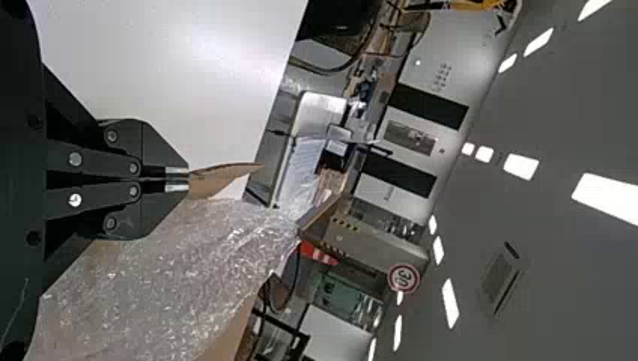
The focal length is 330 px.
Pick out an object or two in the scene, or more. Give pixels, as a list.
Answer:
- bubble wrap [172,271]

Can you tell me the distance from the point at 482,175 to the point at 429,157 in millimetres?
3294

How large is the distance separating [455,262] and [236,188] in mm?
6096

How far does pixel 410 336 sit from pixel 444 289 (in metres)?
1.628

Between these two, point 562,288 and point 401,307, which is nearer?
point 562,288

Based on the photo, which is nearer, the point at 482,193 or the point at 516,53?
the point at 482,193

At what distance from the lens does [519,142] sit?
5.219m

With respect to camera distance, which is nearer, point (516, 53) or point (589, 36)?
point (589, 36)

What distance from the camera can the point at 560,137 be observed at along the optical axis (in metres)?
3.901

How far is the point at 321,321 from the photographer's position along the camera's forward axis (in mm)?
9035

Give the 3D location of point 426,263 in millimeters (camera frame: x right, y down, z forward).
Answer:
(2603, 2061, 7892)

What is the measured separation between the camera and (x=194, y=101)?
361mm

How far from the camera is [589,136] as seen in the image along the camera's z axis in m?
3.323

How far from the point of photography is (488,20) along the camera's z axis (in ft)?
28.370

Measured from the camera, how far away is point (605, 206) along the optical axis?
255.5 cm

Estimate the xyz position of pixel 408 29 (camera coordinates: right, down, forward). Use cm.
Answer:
(109.9, -185.3, 399.5)

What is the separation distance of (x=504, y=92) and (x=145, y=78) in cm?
861.7

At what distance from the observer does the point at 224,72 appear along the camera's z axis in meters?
0.391
